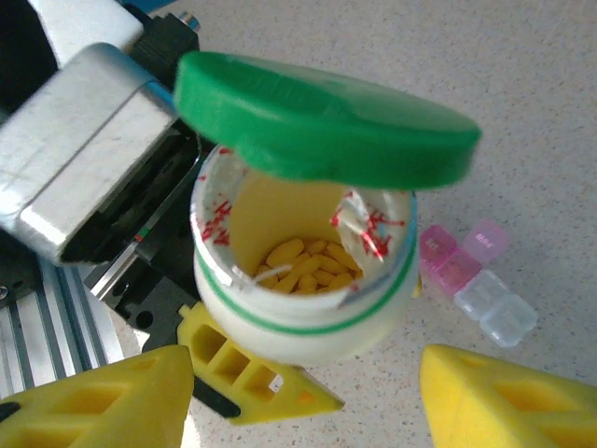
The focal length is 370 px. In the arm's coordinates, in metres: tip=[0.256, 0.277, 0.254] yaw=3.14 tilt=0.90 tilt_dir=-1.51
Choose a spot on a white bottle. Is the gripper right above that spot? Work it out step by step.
White bottle: pixel (298, 313)
Spot straight below the gripper: (305, 363)
Offset right in the image ~ 0.002 m
Offset up in the image ~ 0.004 m
Image right, in the arm's axes = (cos(yaw), sin(yaw)) = (cos(3.14), sin(3.14)) = (-1.000, 0.002)
Image up, in the arm's axes = (-sin(yaw), cos(yaw)) = (-0.002, -1.000)
Move = offset right * image right + offset up * image up = 0.002 * (-1.000, 0.002) + 0.004 * (-0.002, -1.000) = (-0.002, -0.004) m
Target = tip + move = (0.256, 0.277) + (-0.002, -0.004) = (0.254, 0.273) m
Distance to move = sqrt((-0.002)**2 + (-0.004)**2) = 0.004 m
Lined up (within 0.02 m)? 0.004 < 0.02, so yes
